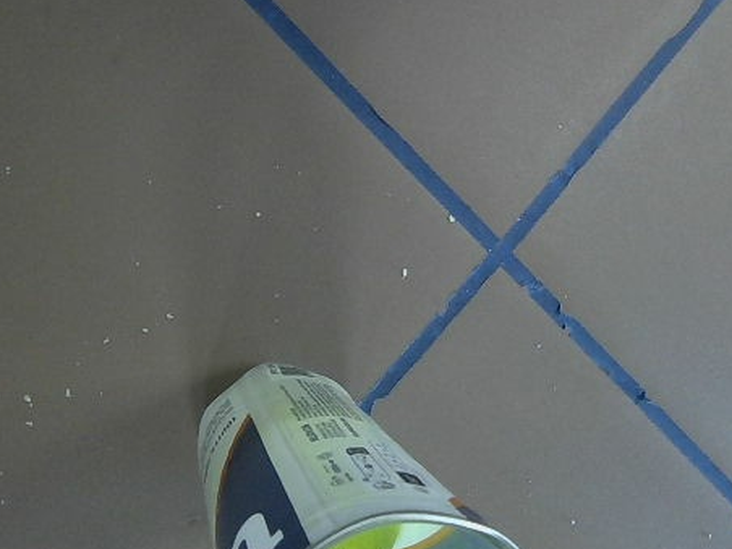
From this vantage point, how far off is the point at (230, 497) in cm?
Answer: 24.4cm.
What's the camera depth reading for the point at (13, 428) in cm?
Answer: 33.8cm.
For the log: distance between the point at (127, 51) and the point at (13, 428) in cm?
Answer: 17.3cm.
